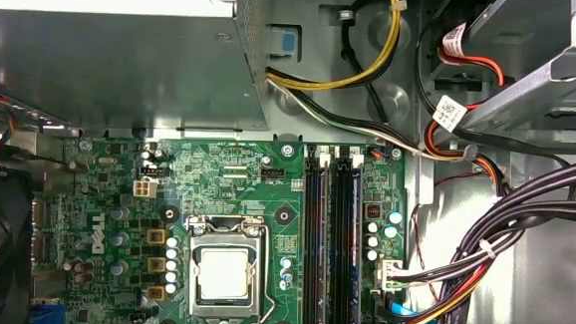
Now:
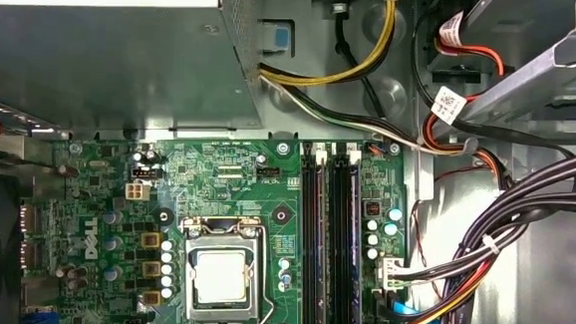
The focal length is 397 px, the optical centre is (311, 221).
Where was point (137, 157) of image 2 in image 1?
[145, 155]
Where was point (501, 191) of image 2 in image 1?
[499, 198]
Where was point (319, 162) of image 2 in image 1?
[322, 165]
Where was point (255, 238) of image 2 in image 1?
[258, 237]
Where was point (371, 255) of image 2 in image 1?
[370, 257]
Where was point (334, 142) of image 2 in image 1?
[337, 145]
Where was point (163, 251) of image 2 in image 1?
[168, 248]
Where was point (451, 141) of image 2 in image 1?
[452, 147]
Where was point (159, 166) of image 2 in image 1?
[167, 165]
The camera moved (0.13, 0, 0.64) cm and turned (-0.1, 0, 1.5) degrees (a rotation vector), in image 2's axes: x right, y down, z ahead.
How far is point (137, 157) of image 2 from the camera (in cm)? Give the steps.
Same point in image 1: (145, 155)
Lens distortion: small
Without the rotation = (145, 155) rotated by (0.1, 0, -1.5) degrees = (143, 159)
Parallax in x = 143 - 137 = 6 px, too small to triangulate
Depth by eye ≈ 24.9 cm
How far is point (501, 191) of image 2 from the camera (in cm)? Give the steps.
Same point in image 1: (499, 198)
Lens distortion: small
Without the rotation = (499, 198) rotated by (0.1, 0, -1.5) degrees = (498, 192)
Parallax in x = 498 - 501 = -3 px, too small to triangulate
Depth by eye ≈ 21.9 cm
